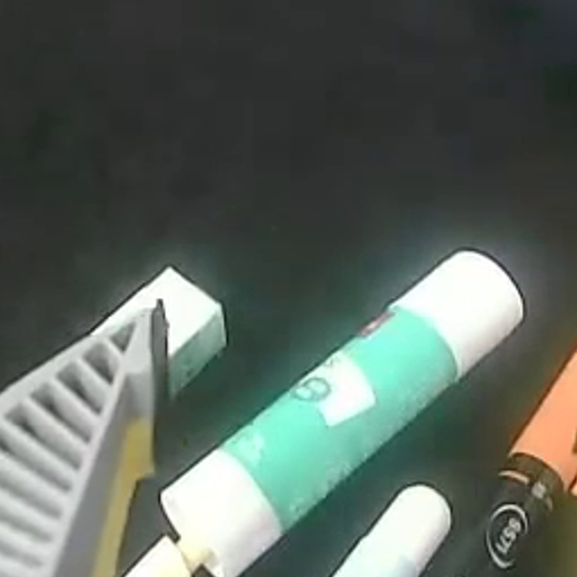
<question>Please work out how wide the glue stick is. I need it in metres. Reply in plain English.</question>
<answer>Something like 0.020 metres.</answer>
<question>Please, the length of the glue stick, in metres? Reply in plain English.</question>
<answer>0.086 metres.</answer>
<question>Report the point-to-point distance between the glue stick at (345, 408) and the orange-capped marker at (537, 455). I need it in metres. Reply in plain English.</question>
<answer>I get 0.038 metres.</answer>
